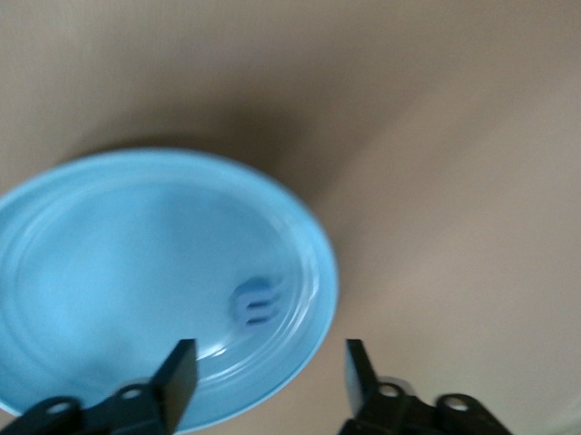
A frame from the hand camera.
pixel of the blue plate = x=109, y=272
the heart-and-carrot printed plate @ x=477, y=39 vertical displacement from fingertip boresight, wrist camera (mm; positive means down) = not found
